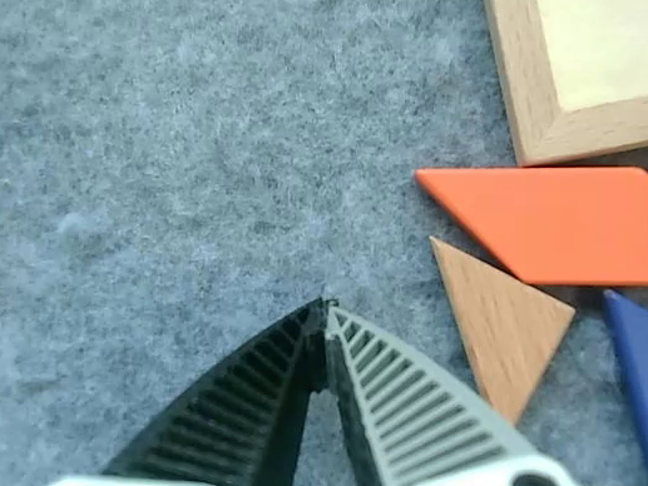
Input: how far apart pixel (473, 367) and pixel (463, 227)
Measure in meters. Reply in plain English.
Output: Taking depth into account, pixel (473, 367) and pixel (463, 227) are 0.030 meters apart.
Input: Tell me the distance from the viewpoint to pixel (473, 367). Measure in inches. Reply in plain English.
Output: Pixel (473, 367) lies at roughly 4.7 inches from the camera.
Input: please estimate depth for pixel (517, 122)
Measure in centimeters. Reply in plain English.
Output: The camera sees pixel (517, 122) at a depth of 12.2 centimeters.
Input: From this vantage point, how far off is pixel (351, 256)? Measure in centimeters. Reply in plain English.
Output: Measured from the camera, pixel (351, 256) is 13.4 centimeters away.
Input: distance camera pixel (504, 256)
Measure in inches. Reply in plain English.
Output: Pixel (504, 256) lies at roughly 4.7 inches from the camera.
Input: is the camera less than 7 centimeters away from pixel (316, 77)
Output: no
